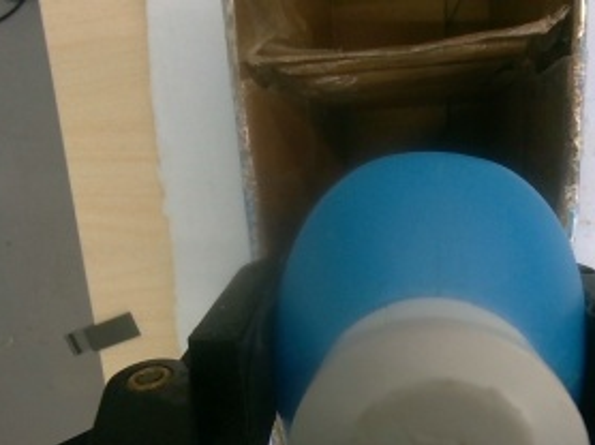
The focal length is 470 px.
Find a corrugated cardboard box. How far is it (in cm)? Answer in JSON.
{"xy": [373, 78], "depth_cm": 18.9}
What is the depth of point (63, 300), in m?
1.001
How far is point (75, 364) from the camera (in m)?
1.028
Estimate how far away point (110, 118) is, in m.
0.324
